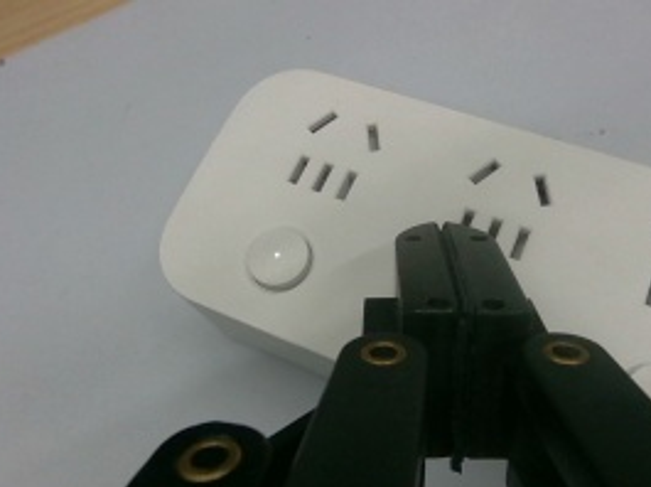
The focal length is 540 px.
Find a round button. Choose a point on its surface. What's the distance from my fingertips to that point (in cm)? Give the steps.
Where the fingertips would meet: pixel (450, 304), depth ≈ 11.2 cm
Round button: pixel (278, 252), depth ≈ 12.4 cm
Ahead = object depth - fingertip depth = 12.4 - 11.2 = 1.2 cm
Right of the fingertips ≈ -3.9 cm
Down from the fingertips ≈ -1.2 cm
Total distance = √(ahead² + right² + down²) = √(1.2² + (-3.9)² + (-1.2)²) = 4.3 cm
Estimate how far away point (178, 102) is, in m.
0.184
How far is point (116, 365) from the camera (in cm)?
15.3
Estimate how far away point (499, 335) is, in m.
0.083
